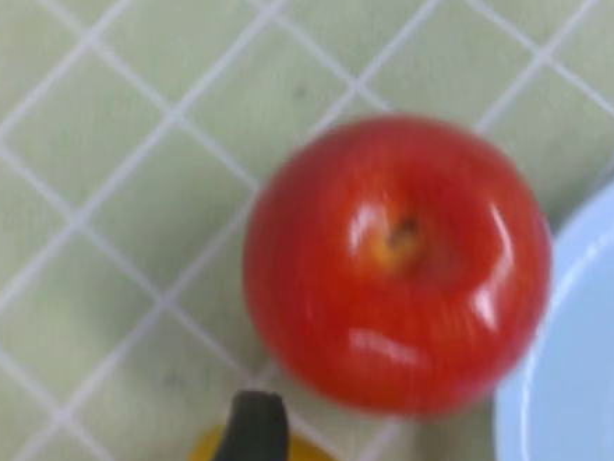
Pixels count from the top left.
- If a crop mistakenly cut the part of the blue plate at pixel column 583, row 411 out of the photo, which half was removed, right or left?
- Right
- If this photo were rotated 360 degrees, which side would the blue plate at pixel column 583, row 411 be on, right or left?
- Right
